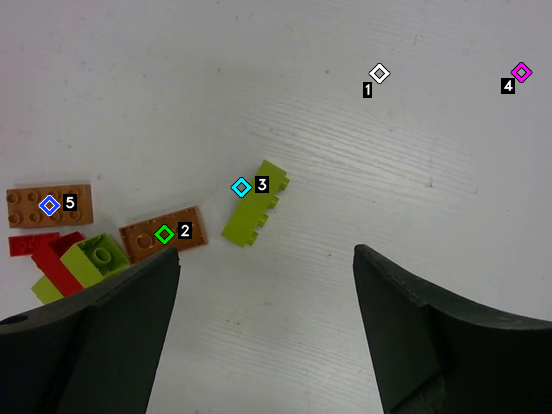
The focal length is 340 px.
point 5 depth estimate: 0.267 m
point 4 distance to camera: 0.272 m
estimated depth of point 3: 0.276 m
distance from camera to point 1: 0.273 m
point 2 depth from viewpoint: 0.270 m
